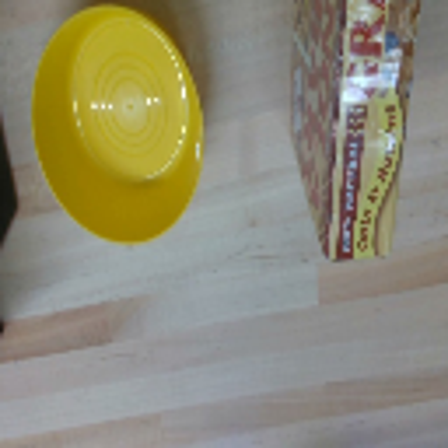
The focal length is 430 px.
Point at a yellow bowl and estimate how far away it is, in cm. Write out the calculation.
Pixel: (117, 117)
Edges: (33, 126), (201, 126)
Apparent size = 201 - 33 = 168 px
Real size ≈ 12.5 cm
Depth = focal length · real size / apparent size = 430 · 12.5 / 168 = 32.0 cm
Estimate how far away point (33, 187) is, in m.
0.364
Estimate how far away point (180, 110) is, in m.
0.342
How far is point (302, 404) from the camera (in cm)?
43.6
